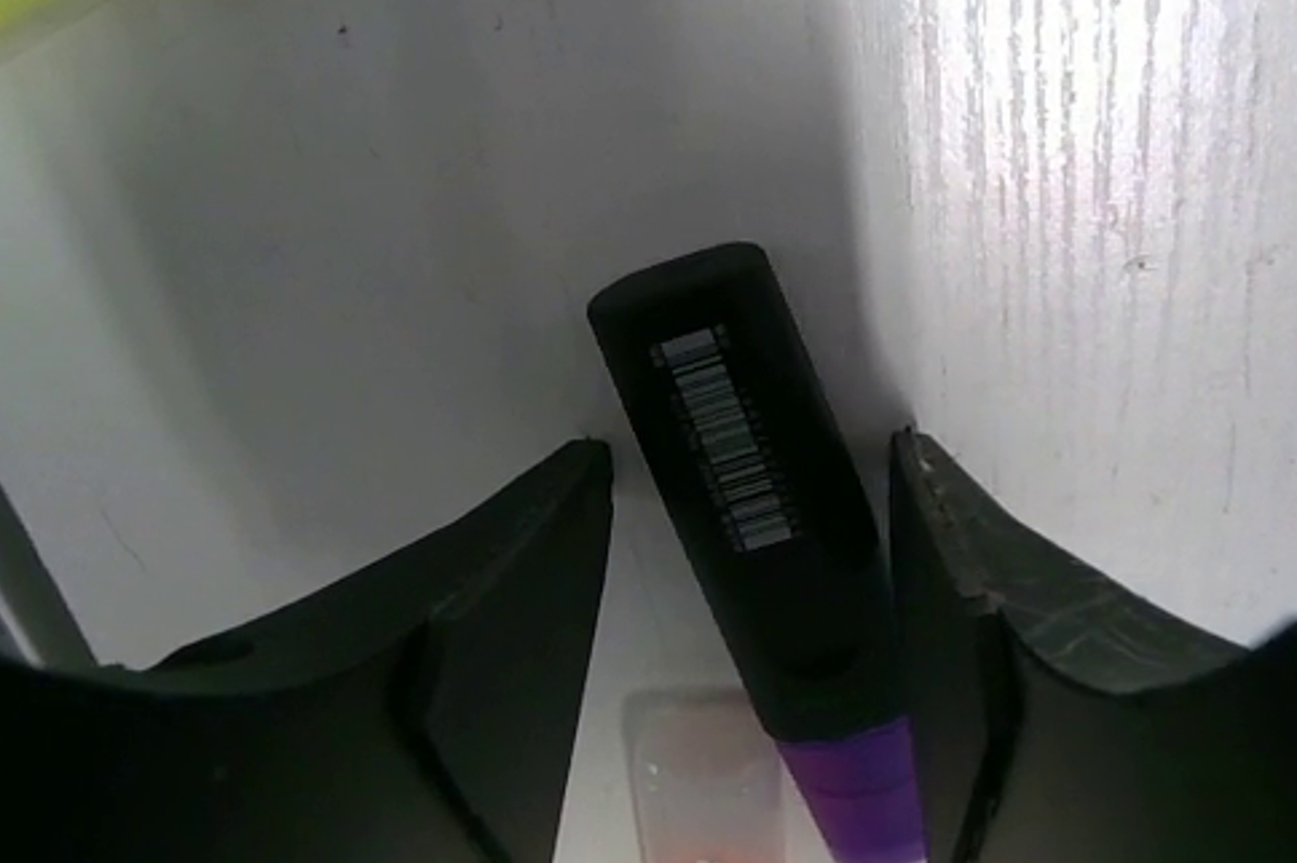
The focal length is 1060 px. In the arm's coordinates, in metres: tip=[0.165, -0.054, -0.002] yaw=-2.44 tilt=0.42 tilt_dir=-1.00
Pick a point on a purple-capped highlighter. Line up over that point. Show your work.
Purple-capped highlighter: at (703, 349)
Where the gripper would land: (743, 452)
Error right in the picture: about -0.004 m
Error up in the picture: about 0.022 m
Picture right, in the arm's axes = (cos(yaw), sin(yaw)) = (cos(-2.44), sin(-2.44)) = (-0.764, -0.645)
Picture up, in the arm's axes = (-sin(yaw), cos(yaw)) = (0.645, -0.764)
Move = error right * picture right + error up * picture up = -0.004 * (-0.764, -0.645) + 0.022 * (0.645, -0.764) = (0.017, -0.014) m
Target = tip + move = (0.165, -0.054) + (0.017, -0.014) = (0.182, -0.068) m
Length of the move = sqrt(0.017^2 + (-0.014)^2) = 0.022 m
Lined up before the move (within 0.02 m)? 0.022 >= 0.02, so no
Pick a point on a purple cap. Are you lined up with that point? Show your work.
Purple cap: at (858, 786)
Where the gripper would land: (743, 452)
Error right in the picture: about 0.016 m
Error up in the picture: about -0.043 m
Picture right, in the arm's axes = (cos(yaw), sin(yaw)) = (cos(-2.44), sin(-2.44)) = (-0.764, -0.645)
Picture up, in the arm's axes = (-sin(yaw), cos(yaw)) = (0.645, -0.764)
Move = error right * picture right + error up * picture up = 0.016 * (-0.764, -0.645) + (-0.043) * (0.645, -0.764) = (-0.040, 0.023) m
Target = tip + move = (0.165, -0.054) + (-0.040, 0.023) = (0.125, -0.031) m
Length of the move = sqrt((-0.040)^2 + 0.023^2) = 0.046 m
Lined up (within 0.02 m)? 0.046 >= 0.02, so no
